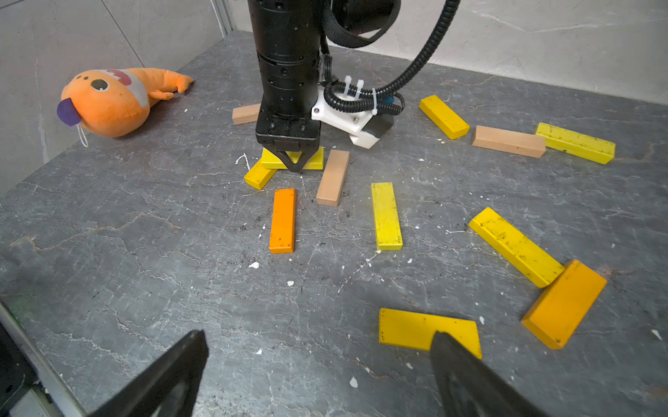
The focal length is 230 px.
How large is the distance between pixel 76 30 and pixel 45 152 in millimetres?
240

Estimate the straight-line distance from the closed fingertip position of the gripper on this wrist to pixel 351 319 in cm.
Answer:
17.1

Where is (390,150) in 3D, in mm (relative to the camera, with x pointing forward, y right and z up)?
(376, 110, 88)

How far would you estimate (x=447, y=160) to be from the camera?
0.355 m

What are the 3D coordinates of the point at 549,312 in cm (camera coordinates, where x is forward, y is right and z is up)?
(22.5, 22.0, -9.4)

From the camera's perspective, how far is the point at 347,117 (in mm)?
249

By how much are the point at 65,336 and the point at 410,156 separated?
492 millimetres

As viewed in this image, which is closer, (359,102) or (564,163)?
(359,102)

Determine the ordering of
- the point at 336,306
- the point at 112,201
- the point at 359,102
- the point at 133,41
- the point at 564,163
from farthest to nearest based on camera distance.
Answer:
the point at 133,41 > the point at 112,201 > the point at 564,163 > the point at 336,306 > the point at 359,102

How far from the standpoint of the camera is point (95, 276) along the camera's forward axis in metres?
0.305

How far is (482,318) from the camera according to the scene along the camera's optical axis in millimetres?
241

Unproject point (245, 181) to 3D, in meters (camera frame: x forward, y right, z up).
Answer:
(0.367, -0.120, 0.040)

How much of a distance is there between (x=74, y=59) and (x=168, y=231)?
0.457 meters

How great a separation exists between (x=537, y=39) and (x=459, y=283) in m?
0.457

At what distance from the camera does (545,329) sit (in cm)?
21.8

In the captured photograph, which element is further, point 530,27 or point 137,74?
point 137,74

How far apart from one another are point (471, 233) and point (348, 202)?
0.159m

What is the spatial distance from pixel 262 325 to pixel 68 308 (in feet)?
0.809

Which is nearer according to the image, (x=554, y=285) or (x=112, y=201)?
(x=554, y=285)

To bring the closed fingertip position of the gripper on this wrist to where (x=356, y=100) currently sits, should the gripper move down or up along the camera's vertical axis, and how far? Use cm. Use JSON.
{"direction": "up", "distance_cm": 15.2}

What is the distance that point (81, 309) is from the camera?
0.283 metres

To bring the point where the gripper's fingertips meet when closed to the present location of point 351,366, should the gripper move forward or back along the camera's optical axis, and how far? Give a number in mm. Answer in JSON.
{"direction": "forward", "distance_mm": 134}

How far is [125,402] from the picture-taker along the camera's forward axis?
6.1cm

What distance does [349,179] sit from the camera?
13.84 inches

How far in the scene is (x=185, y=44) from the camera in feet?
2.152

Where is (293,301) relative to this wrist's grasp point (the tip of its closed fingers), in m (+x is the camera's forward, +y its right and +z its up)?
(0.171, -0.033, -0.048)

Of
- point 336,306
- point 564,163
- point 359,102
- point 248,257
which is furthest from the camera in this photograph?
point 564,163
